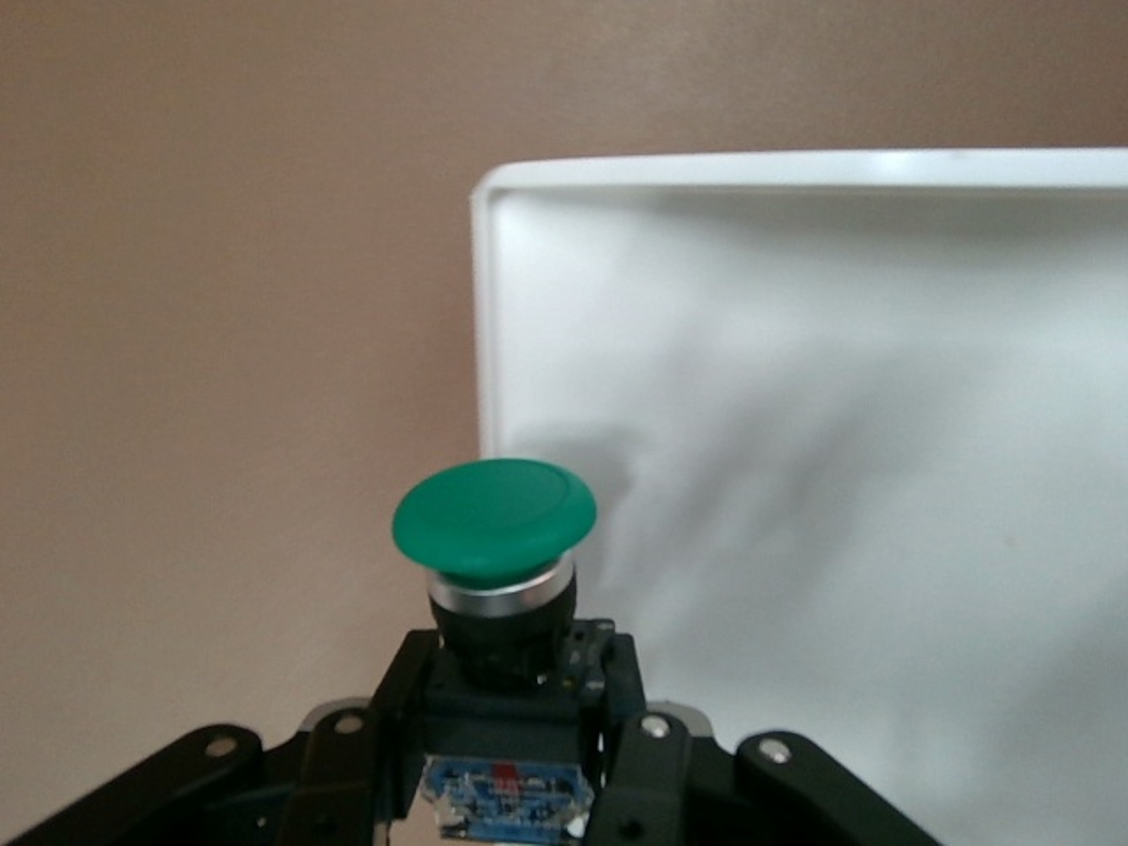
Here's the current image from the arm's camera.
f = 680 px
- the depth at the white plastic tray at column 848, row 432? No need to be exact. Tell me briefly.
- 167 mm.
